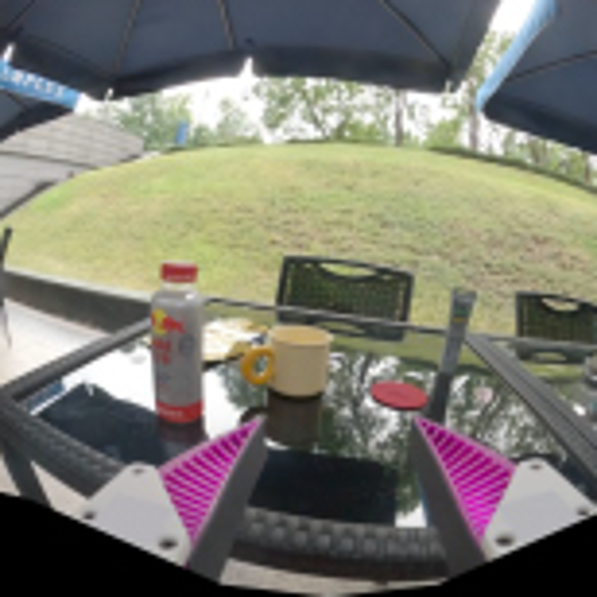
Prompt: how far is the grassy slope @ [323, 207] from the yellowish cup @ [296, 362] in real life
In mm, please.
Response: 3621 mm

Prompt: The spot at pixel [284, 281] is how far from the camera? In mm, please.
Response: 1201 mm

Prompt: Find the difference in distance from the camera, the spot at pixel [490, 374] versus the yellowish cup @ [296, 362]. In mm, please.
Response: 147 mm

Prompt: Is it the case that the grassy slope @ [323, 207] lies farther from the camera than the bottle @ [176, 343]? Return a boolean.
Response: true

Prompt: Identify the one closer to the camera: the spot at pixel [544, 273] or the spot at pixel [288, 408].
Response: the spot at pixel [288, 408]

Prompt: Quick one: the spot at pixel [269, 265] nearer the lens than the spot at pixel [137, 346]? Return a boolean.
Response: false

Prompt: Estimate how far from the lens the spot at pixel [242, 242] is. In mm, please.
Response: 3589 mm

